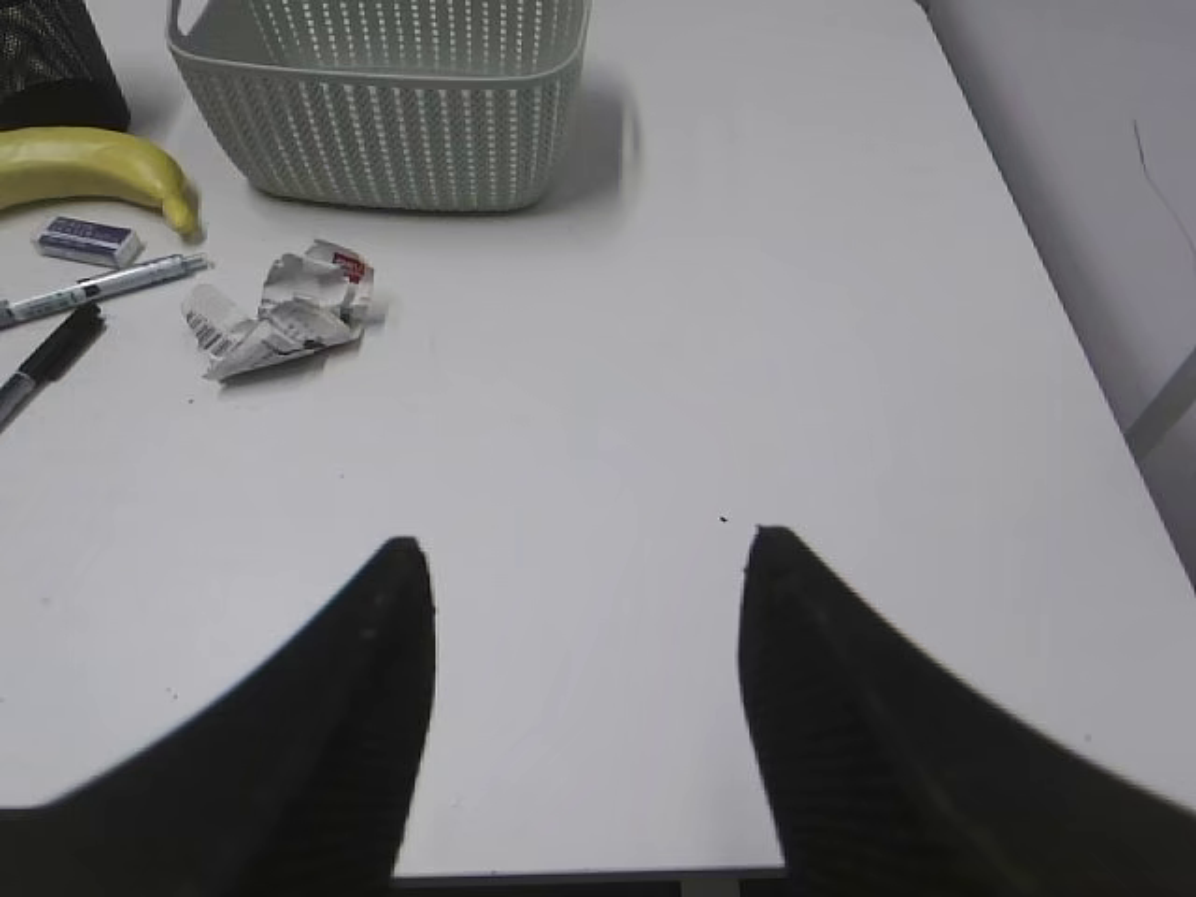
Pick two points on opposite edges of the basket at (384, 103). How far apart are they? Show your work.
Actual size ~ 18.6 cm
Opposite edges: (199, 105), (572, 105)
Apparent size = 572 - 199 = 373 px
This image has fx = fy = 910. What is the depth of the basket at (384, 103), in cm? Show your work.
Distance from the camera = focal length * actual size / apparent size = 910 * 18.6 / 373 = 45.4 cm
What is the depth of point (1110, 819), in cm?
6.2
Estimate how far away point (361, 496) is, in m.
0.39
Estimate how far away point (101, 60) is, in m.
0.52
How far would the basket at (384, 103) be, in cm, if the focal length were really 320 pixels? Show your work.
Distance from the camera = focal length * actual size / apparent size = 320 * 18.6 / 373 = 16.0 cm
